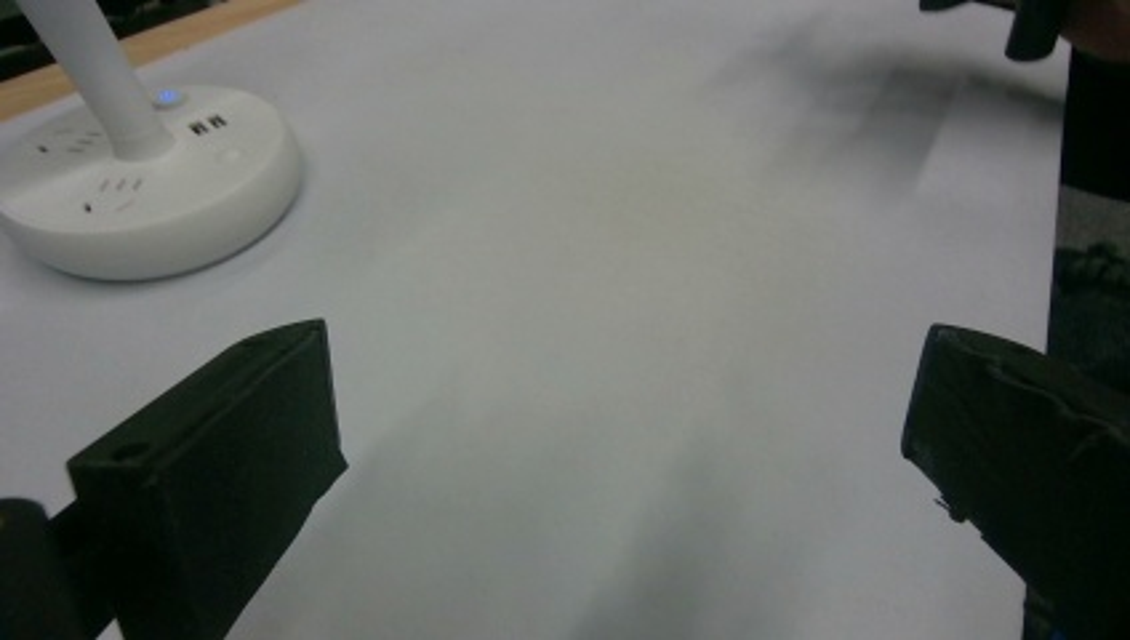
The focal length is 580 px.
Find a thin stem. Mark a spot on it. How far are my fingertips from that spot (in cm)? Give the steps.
Where the fingertips would meet: pixel (614, 358), depth ≈ 11.4 cm
Thin stem: pixel (94, 70), depth ≈ 21.8 cm
Ahead = object depth - fingertip depth = 21.8 - 11.4 = 10.4 cm
Right of the fingertips ≈ -18.8 cm
Down from the fingertips ≈ -10.2 cm
Distance = √(ahead² + right² + down²) = √(10.4² + (-18.8)² + (-10.2)²) = 23.8 cm
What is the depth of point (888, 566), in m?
0.174
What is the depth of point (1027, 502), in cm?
6.8
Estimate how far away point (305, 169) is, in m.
0.295
